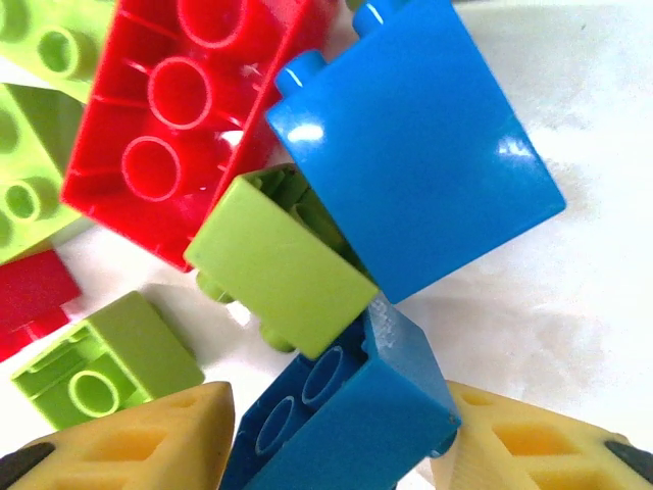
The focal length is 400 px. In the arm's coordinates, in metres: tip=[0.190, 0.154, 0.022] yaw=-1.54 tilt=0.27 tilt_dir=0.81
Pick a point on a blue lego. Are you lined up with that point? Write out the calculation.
Blue lego: at (347, 419)
Going straight down, the gripper lands at: (329, 401)
Offset right in the picture ≈ 0.007 m
Offset up in the picture ≈ 0.014 m (measured parallel to the ground, though from here the point appears below the landing spot)
Picture right, in the arm's axes = (cos(yaw), sin(yaw)) = (cos(-1.54), sin(-1.54)) = (0.031, -1.000)
Picture up, in the arm's axes = (-sin(yaw), cos(yaw)) = (1.000, 0.031)
Move = offset right × picture right + offset up × picture up = 0.007 × (0.031, -1.000) + 0.014 × (1.000, 0.031) = (0.014, -0.007) m
New position = tip + move = (0.190, 0.154) + (0.014, -0.007) = (0.204, 0.147) m
Distance to move = √(0.014² + (-0.007)²) = 0.016 m
Lined up (within 0.02 m)? 0.016 < 0.02, so yes
